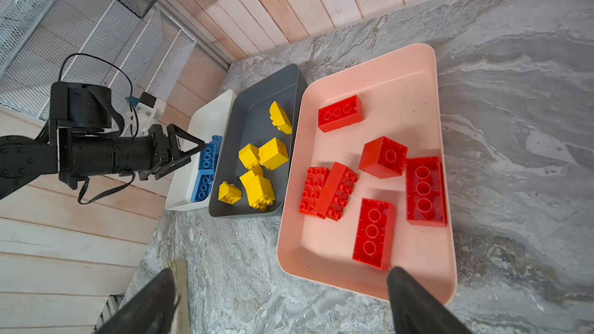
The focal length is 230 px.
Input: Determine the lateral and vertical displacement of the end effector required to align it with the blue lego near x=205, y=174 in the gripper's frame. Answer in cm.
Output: left: 15.7 cm and down: 18.6 cm
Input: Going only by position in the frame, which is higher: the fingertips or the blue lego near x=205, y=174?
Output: the blue lego near x=205, y=174
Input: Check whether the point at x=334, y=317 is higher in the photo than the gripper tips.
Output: no
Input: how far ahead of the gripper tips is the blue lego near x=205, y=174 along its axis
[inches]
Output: 14.4 in
